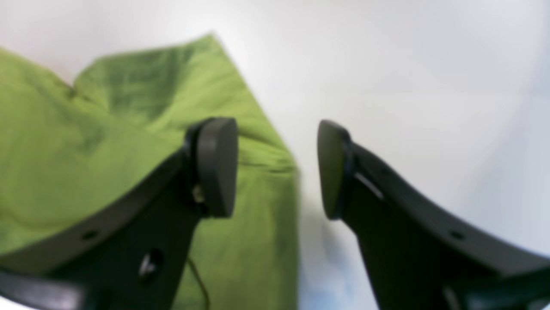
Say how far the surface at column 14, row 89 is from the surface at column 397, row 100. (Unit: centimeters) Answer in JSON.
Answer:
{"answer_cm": 33}
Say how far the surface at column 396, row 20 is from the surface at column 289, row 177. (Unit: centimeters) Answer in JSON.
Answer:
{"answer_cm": 14}
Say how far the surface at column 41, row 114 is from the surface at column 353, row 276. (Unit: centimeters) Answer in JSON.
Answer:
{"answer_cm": 29}
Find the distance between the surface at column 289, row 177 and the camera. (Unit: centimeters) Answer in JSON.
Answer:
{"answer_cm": 17}
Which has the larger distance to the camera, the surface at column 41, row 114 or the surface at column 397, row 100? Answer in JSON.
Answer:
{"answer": "surface at column 41, row 114"}
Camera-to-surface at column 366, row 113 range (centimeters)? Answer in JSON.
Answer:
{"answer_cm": 16}
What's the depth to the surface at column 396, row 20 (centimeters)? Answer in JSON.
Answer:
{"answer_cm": 17}
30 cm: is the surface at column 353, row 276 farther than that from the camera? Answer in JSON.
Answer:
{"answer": false}
